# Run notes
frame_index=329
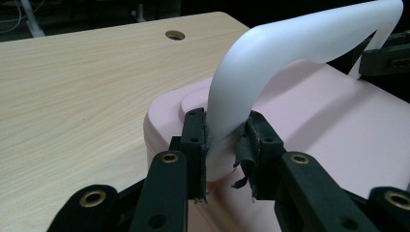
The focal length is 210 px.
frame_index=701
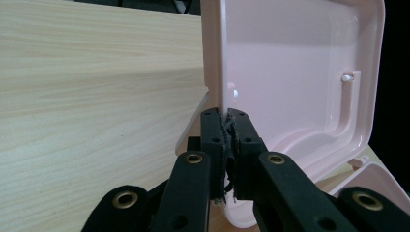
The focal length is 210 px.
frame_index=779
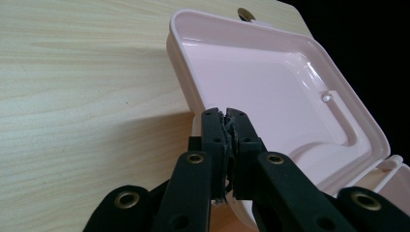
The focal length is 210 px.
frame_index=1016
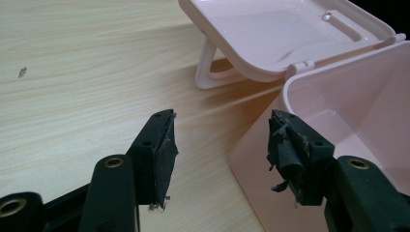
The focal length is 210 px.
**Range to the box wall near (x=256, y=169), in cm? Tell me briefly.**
19 centimeters or so.

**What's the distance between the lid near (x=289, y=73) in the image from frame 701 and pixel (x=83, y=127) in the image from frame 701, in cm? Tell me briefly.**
My estimate is 23 centimeters.

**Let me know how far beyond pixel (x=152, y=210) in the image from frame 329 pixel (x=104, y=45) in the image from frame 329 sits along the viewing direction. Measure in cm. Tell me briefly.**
39 centimeters more distance.

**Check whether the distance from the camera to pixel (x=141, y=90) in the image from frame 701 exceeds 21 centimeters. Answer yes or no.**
yes

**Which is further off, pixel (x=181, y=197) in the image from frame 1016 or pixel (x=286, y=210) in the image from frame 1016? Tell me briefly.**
Pixel (x=181, y=197) in the image from frame 1016 is farther.

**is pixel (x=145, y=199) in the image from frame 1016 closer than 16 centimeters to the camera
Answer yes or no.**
yes

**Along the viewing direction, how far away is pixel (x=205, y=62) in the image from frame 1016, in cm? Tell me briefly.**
22 centimeters from the camera.

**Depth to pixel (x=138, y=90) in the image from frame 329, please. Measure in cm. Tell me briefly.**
The depth is 37 centimeters.

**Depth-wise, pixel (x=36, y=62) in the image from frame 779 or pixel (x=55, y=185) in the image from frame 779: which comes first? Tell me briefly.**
Pixel (x=55, y=185) in the image from frame 779 is in front.

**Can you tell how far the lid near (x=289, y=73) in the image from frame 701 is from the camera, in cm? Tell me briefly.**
It's about 21 centimeters away.

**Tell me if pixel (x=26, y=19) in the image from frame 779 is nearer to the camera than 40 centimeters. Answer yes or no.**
yes

